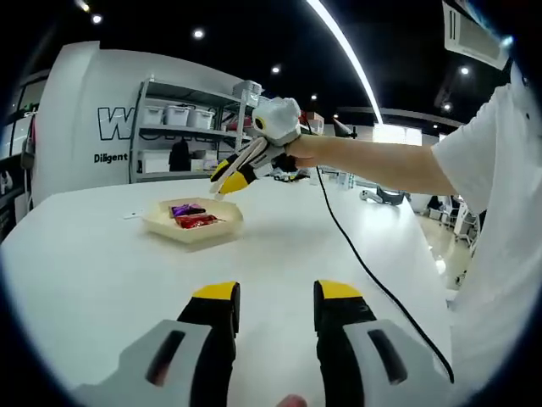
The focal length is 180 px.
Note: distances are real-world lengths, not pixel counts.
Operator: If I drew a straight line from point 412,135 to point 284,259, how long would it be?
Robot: I get 587.4 centimetres.
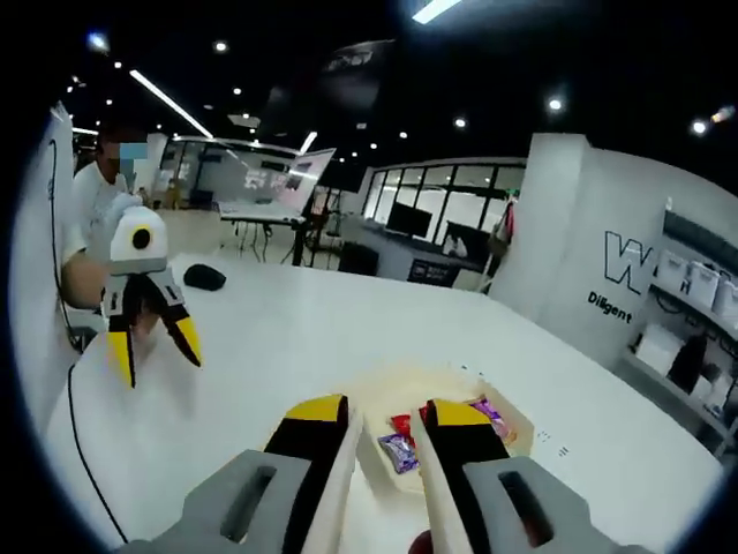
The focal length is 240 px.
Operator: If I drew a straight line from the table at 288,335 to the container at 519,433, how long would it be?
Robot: I get 34.6 centimetres.
